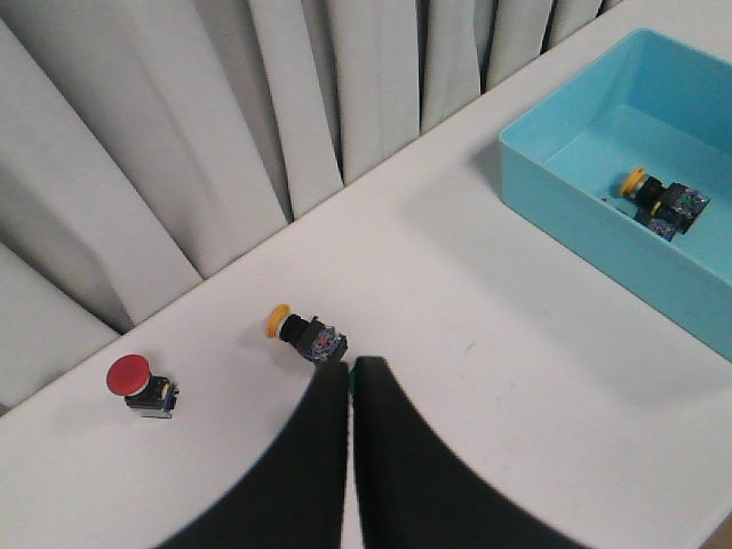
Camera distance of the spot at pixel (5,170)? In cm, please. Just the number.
39.3
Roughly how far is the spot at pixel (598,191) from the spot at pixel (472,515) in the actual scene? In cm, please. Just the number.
61.7
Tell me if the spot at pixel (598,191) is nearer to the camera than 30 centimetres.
no
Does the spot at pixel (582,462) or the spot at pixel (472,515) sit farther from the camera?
spot at pixel (582,462)
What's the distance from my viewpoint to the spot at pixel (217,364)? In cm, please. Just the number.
57.3
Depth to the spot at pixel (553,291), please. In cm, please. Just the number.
56.8
